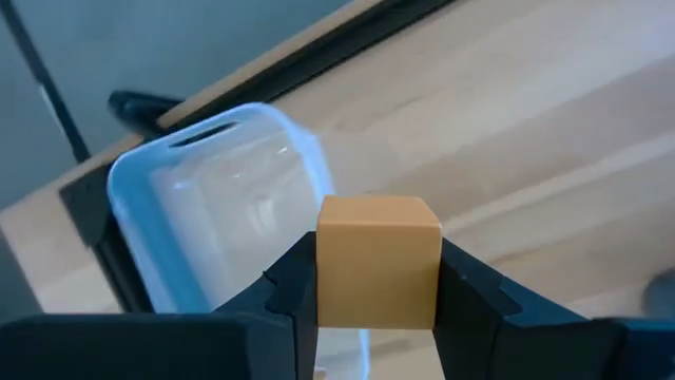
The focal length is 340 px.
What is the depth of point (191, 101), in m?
0.319
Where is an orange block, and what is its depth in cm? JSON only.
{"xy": [378, 260], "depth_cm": 8.4}
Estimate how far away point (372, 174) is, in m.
0.286
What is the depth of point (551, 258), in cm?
26.4
